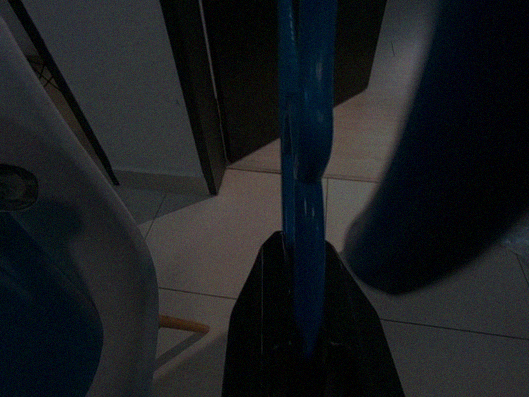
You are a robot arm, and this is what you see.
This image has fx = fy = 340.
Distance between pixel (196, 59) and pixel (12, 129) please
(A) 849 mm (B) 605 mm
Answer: B
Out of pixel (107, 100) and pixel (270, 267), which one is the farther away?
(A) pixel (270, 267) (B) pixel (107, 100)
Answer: B
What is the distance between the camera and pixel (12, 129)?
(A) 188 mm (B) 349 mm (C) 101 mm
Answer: B
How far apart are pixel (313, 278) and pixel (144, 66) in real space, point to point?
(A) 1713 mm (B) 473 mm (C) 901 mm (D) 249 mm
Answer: C
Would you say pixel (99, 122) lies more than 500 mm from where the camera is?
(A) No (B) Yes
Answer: B
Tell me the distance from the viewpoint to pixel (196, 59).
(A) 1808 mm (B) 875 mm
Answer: B
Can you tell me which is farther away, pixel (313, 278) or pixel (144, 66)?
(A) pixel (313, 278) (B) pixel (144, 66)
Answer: B
